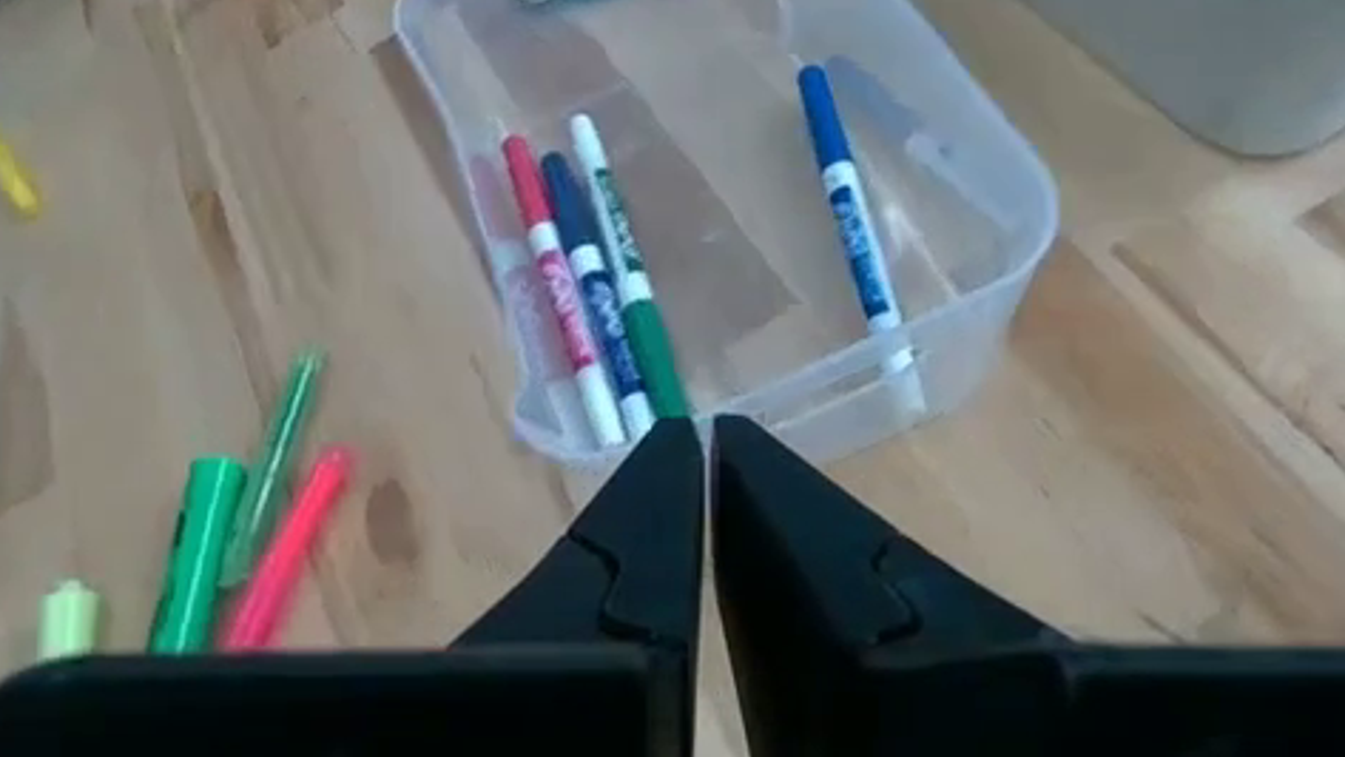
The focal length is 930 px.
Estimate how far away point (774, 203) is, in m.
0.328
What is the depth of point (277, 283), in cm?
37.1
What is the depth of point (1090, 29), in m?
0.315
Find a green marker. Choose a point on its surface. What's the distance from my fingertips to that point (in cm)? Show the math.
Where the fingertips would meet: at (713, 451), depth ≈ 10.9 cm
Green marker: at (260, 505), depth ≈ 31.2 cm
Ahead = object depth - fingertip depth = 31.2 - 10.9 = 20.3 cm
Right of the fingertips ≈ -13.4 cm
Down from the fingertips ≈ 5.3 cm
Distance = sqrt(ahead^2 + right^2 + down^2) = sqrt(20.3^2 + (-13.4)^2 + 5.3^2) = 24.9 cm
